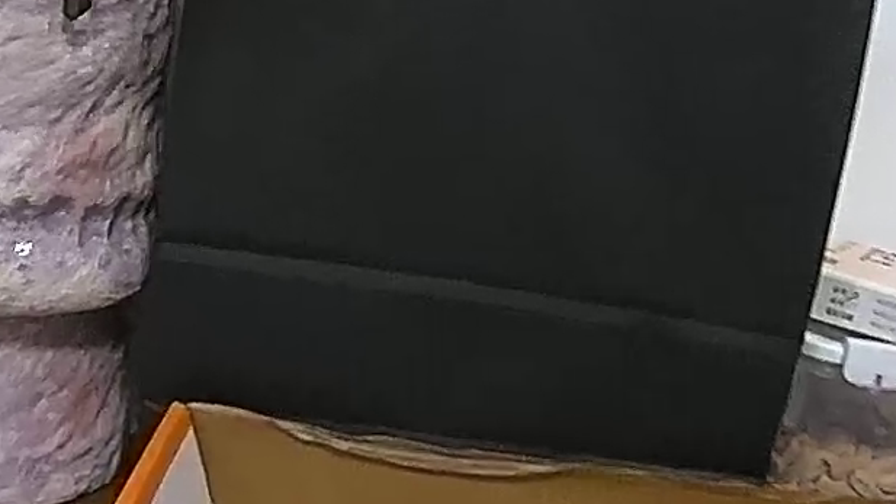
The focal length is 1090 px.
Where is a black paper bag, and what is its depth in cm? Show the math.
Position in the image: (520, 63)
Endpoints: (176, 49), (842, 160)
Size in the image = √((842 − 176)² + (160 − 49)²) = 675 px
Real size ≈ 25.2 cm
Distance = focal length × real size ÷ size in the image = 1090 × 25.2 ÷ 675 = 40.7 cm
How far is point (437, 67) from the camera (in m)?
0.385
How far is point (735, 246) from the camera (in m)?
0.397
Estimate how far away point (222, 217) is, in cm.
40.2
